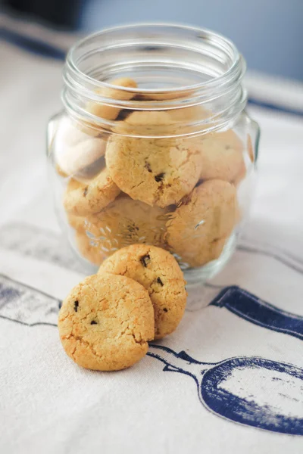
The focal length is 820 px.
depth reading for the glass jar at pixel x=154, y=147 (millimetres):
380
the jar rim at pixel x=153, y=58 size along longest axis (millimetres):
92
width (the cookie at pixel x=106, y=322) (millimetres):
44
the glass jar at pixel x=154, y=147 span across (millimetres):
101
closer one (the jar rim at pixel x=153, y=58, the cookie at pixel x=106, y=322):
cookie
